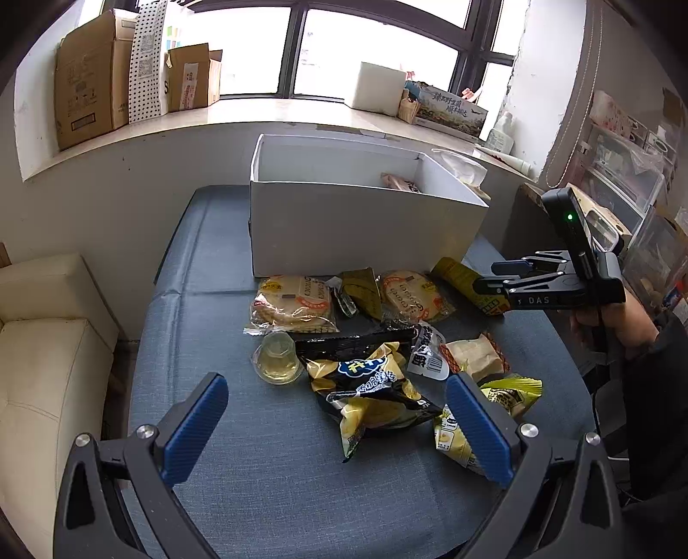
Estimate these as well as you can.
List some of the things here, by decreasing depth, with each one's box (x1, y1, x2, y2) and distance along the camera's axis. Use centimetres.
- clear plastic bottle: [485, 111, 514, 155]; 65.5 cm
- brown snack packet: [381, 173, 420, 193]; 42.9 cm
- packaged round bread: [380, 270, 454, 323]; 29.7 cm
- olive green snack packet: [339, 267, 382, 321]; 27.8 cm
- brown snack packet: [445, 334, 510, 382]; 25.1 cm
- white cardboard box: [249, 135, 488, 277]; 24.7 cm
- packaged round bread: [244, 276, 338, 335]; 24.7 cm
- black white packet: [406, 321, 450, 381]; 24.1 cm
- black yellow snack bag: [306, 341, 442, 461]; 18.2 cm
- olive green snack packet: [434, 375, 542, 476]; 17.1 cm

